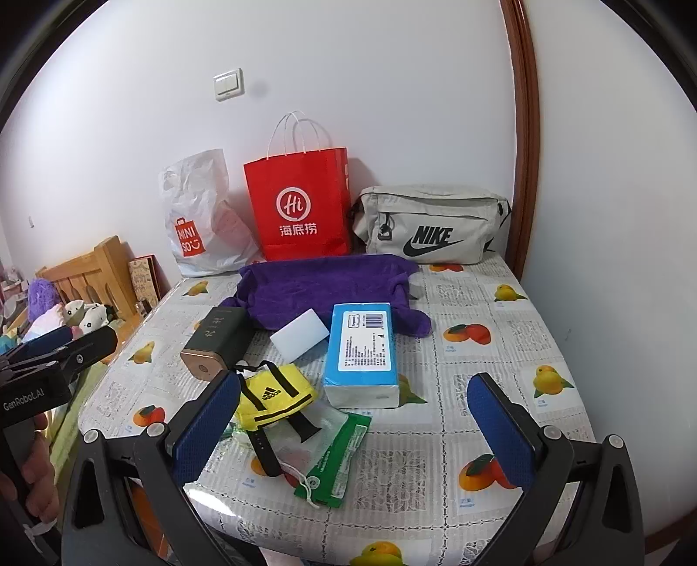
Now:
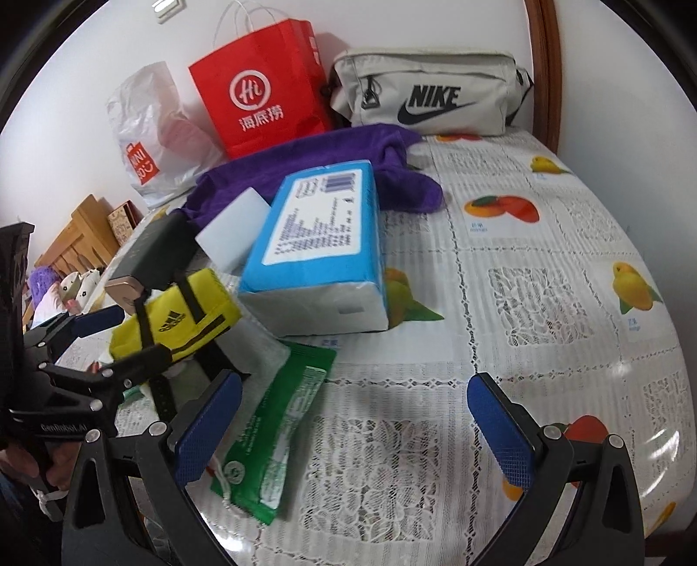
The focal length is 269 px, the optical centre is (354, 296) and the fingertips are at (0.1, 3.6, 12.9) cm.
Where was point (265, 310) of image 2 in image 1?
[336, 394]
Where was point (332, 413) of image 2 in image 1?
[370, 448]
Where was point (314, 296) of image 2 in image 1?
[365, 390]
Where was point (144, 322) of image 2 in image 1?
[247, 392]
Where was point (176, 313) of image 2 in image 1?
[272, 389]
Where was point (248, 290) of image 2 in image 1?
[330, 383]
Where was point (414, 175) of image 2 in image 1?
[414, 312]
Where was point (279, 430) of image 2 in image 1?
[344, 457]
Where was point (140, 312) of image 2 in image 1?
[242, 385]
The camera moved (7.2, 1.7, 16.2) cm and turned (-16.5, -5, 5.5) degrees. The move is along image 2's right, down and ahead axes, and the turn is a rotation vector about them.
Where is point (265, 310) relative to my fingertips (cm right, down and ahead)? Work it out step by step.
Match in image 1: (336, 394)
Lens distortion: small
Without the rotation = (336, 394) rotated by (16.5, 5, -5.5) degrees = (365, 313)
Parallax in x = 365 - 265 = 100 px
Pixels from centre = 365 - 354 = 11 px
Depth = (focal length × move right - pixels from centre × move ahead) / parallax = (269 × 7.2 - 11 × 16.2) / 100 = (1936.8 - 178.2) / 100 = 1758.6 / 100 = 17.6 cm
Right of the camera ≈ -6.0 cm
Down from the camera ≈ 0.9 cm
Offset = (right, down, depth) - fingertips = (-6.0, 0.9, 17.6) - (0.1, 3.6, 12.9) = (-6.1, -2.7, 4.7) cm
Between the fingers? no
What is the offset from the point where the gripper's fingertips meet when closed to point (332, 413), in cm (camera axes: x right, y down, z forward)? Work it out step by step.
Match in image 1: (370, 448)
Lens distortion: too large to triangulate
Depth ≈ 15.6 cm
Right of the camera ≈ -1.4 cm
Down from the camera ≈ 7.3 cm
Offset = (right, down, depth) - fingertips = (-1.4, 7.3, 15.6) - (0.1, 3.6, 12.9) = (-1.5, 3.7, 2.7) cm
Between the fingers? no
